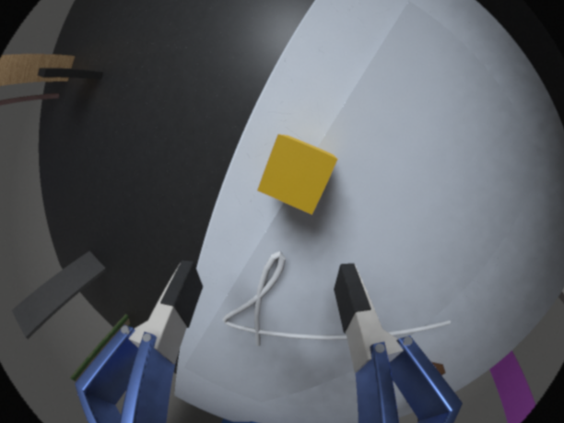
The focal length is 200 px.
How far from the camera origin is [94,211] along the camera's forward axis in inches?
53.70

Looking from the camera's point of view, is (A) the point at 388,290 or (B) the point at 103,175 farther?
(B) the point at 103,175

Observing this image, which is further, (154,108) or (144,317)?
(144,317)

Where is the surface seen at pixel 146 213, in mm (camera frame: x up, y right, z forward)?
(-15, -955, 1186)

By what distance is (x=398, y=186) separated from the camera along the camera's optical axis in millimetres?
122

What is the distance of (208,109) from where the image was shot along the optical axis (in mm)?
869

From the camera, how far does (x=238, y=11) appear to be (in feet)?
2.108

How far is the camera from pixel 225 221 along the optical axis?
0.524 feet

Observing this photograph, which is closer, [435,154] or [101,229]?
[435,154]

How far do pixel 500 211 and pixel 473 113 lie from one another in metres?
0.096

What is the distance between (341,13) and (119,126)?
157.5cm

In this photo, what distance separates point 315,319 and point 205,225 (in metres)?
1.053

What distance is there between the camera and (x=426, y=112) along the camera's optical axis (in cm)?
10.0

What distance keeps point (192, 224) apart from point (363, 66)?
3.959ft

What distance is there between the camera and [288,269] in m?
0.162

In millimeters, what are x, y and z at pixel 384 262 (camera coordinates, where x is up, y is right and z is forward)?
(-41, 84, 144)

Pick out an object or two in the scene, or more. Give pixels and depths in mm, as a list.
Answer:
- cube [297,172]: 100 mm

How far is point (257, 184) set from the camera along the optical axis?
143 millimetres
